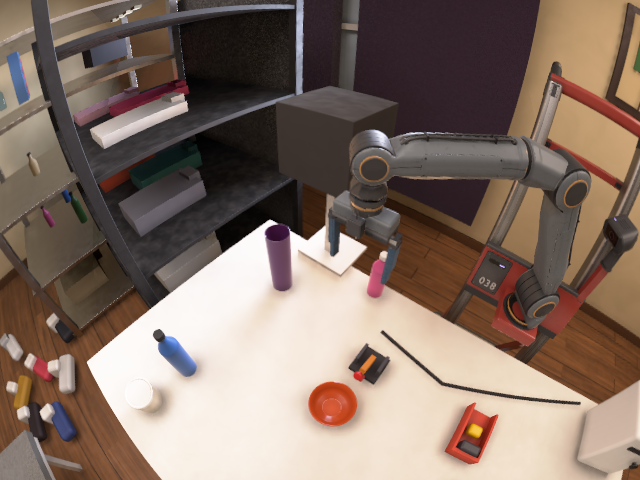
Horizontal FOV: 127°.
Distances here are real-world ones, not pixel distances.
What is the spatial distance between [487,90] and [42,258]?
2978 mm

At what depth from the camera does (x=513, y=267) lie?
821mm

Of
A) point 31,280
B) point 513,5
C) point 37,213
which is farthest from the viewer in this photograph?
point 37,213

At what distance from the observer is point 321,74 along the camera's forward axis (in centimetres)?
195.2

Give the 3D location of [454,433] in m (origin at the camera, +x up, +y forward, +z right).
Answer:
(-0.530, 0.609, 0.369)

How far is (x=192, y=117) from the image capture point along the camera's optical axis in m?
0.902

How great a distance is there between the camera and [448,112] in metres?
1.554

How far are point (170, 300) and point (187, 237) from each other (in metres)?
0.261

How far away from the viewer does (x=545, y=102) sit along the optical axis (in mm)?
617

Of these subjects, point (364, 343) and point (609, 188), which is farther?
point (609, 188)

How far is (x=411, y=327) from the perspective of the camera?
874 millimetres

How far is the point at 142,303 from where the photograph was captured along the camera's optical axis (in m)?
1.736

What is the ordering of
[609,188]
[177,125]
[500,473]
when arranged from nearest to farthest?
1. [500,473]
2. [177,125]
3. [609,188]

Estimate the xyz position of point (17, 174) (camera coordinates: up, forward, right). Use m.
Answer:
(0.487, 1.258, -2.249)

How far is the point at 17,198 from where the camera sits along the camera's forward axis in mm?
1028

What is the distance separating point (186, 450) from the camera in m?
0.564

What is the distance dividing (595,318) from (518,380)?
198.6 cm

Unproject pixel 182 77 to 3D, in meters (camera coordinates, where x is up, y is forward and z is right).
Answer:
(0.958, 1.385, -0.811)

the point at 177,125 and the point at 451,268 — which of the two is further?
the point at 451,268

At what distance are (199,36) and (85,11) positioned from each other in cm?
67.4

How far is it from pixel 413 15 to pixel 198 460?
2232 millimetres

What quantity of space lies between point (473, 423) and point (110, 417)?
5.889 feet

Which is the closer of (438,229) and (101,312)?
(101,312)
